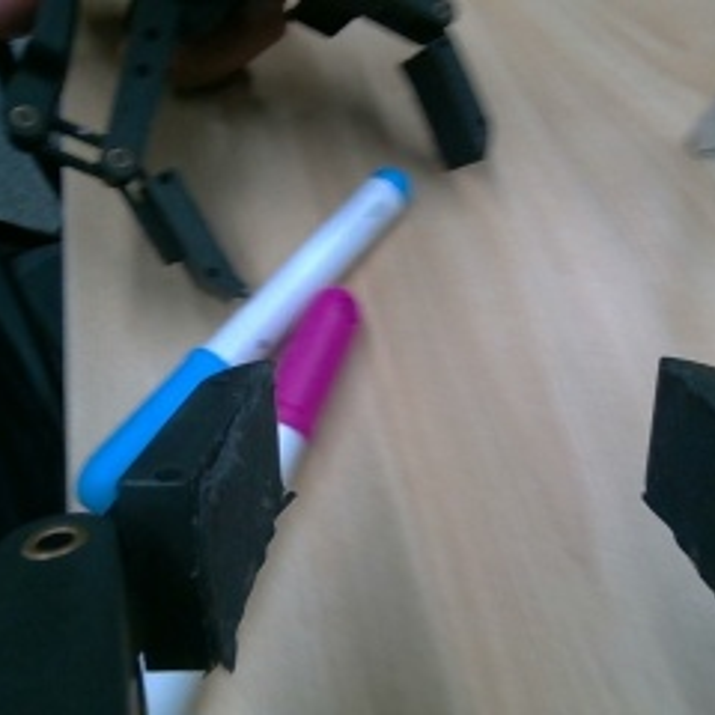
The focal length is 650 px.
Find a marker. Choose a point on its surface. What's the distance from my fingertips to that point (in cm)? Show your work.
Where the fingertips would meet: at (461, 395), depth ≈ 11.2 cm
Marker: at (245, 338), depth ≈ 17.4 cm
Forward = object depth − fingertip depth = 17.4 − 11.2 = 6.2 cm
Right of the fingertips ≈ -5.3 cm
Down from the fingertips ≈ -1.2 cm
Distance = √(forward² + right² + down²) = √(6.2² + (-5.3)² + (-1.2)²) = 8.2 cm
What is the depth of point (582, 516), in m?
0.166
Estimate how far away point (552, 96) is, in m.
0.257
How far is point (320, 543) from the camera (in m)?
0.160
